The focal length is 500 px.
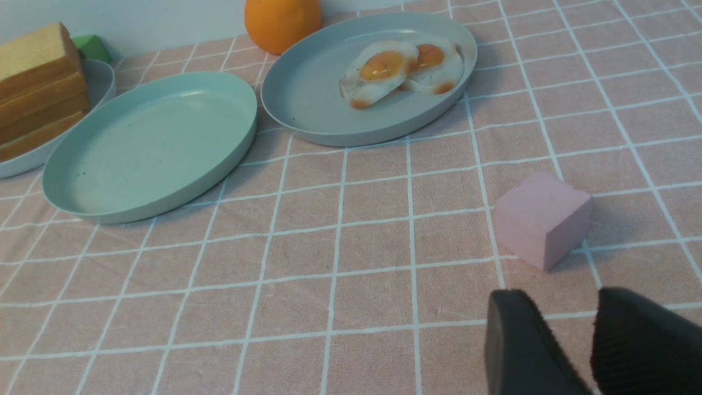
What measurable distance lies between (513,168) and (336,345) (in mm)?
166

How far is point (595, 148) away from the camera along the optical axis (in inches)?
12.96

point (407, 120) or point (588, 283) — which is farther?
point (407, 120)

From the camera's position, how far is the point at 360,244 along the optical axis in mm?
315

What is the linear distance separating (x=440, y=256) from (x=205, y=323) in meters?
0.146

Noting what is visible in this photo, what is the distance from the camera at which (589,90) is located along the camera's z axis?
37.1 cm

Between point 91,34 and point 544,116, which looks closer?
point 544,116

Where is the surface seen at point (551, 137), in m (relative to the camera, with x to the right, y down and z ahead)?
(0.131, -0.048, 0.346)

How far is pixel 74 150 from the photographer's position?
0.454 m

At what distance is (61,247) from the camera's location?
0.376 m

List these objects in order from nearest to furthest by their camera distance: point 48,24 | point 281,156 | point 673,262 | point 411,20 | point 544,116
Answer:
point 673,262 → point 544,116 → point 281,156 → point 411,20 → point 48,24

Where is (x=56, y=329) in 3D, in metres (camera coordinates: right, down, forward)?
(-0.196, 0.079, 0.320)

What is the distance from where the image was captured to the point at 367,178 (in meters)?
0.357

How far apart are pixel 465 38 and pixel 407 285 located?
0.252 meters

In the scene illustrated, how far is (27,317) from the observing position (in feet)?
1.091

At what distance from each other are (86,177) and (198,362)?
24.0 cm

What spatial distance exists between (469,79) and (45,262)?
0.358m

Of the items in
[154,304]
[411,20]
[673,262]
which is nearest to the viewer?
[673,262]

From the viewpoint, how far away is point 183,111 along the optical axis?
0.475 metres

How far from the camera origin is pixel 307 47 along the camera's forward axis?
19.25 inches

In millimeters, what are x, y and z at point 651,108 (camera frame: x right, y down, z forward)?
(199, -68, 344)

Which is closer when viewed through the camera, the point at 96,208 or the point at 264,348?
the point at 264,348

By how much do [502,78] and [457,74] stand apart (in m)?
0.036
